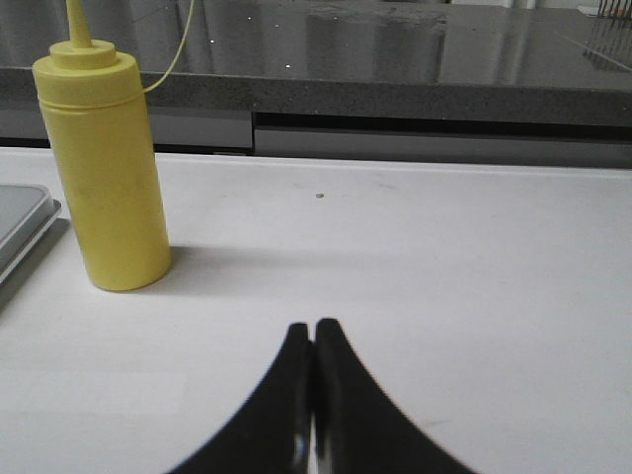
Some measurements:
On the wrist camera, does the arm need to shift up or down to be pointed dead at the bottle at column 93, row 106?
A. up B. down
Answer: A
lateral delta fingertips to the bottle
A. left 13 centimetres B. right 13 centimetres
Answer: A
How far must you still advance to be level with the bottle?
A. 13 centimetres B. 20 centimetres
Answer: B
